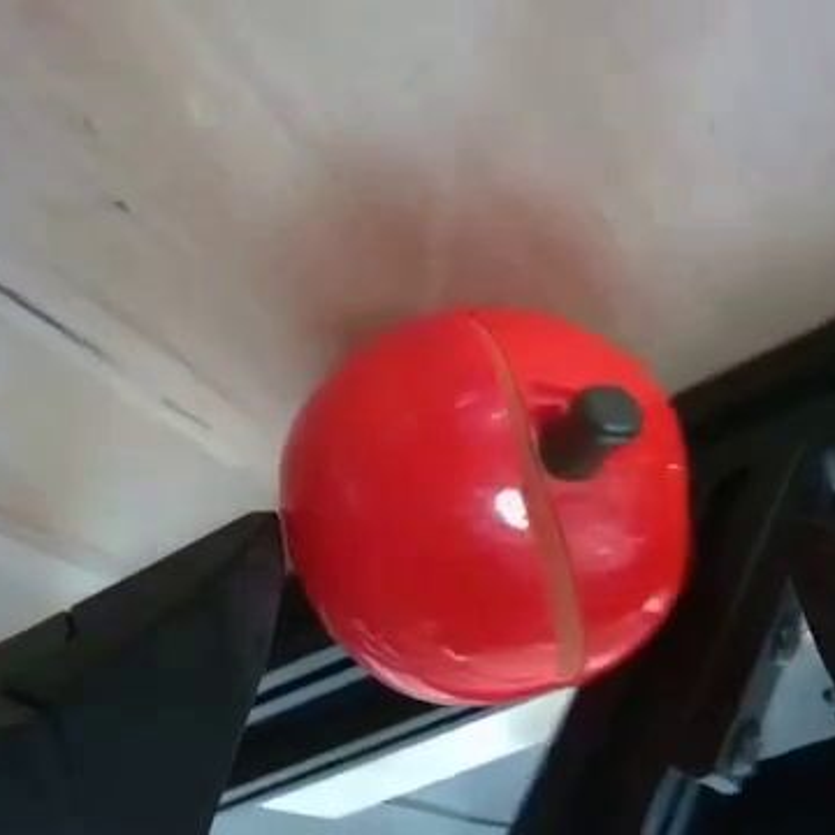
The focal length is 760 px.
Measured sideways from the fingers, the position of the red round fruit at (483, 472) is 1.1cm to the left.
